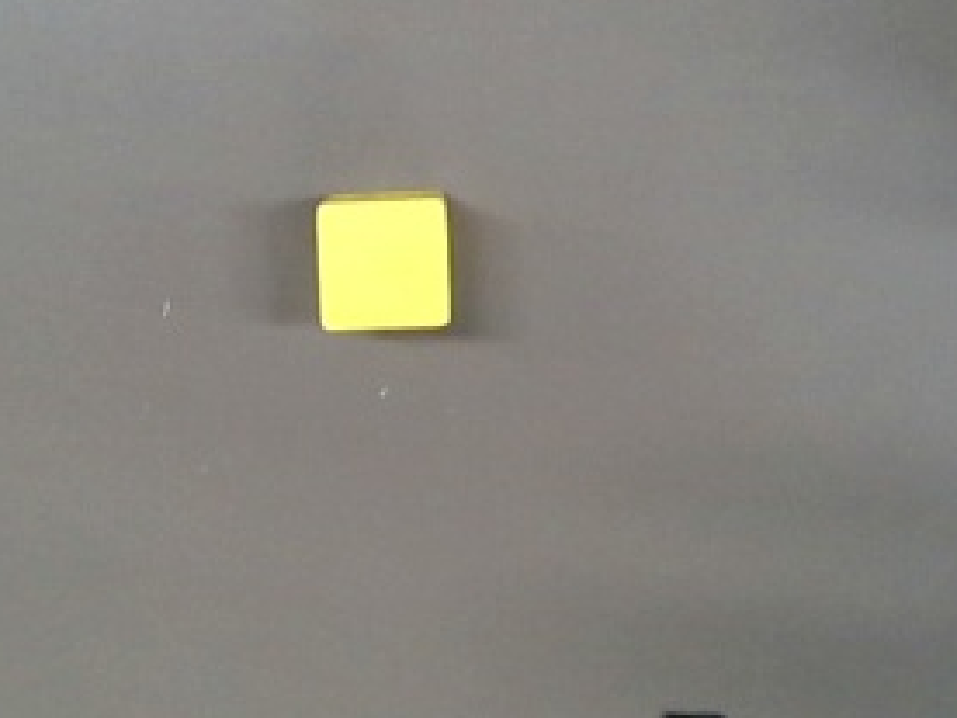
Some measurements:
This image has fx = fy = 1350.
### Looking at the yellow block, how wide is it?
Approximately 4.9 centimetres.

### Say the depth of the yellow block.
Depth: 51.6 centimetres.

